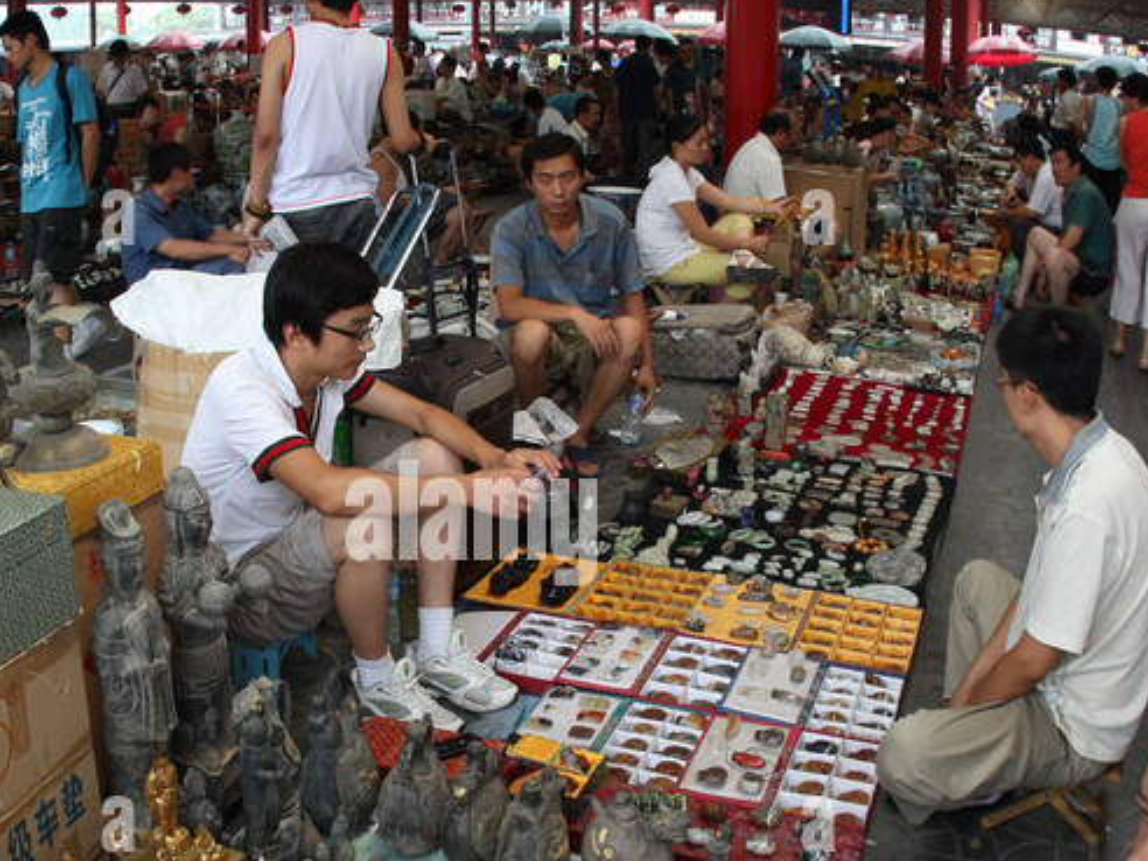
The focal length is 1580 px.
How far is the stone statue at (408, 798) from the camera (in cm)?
387.7
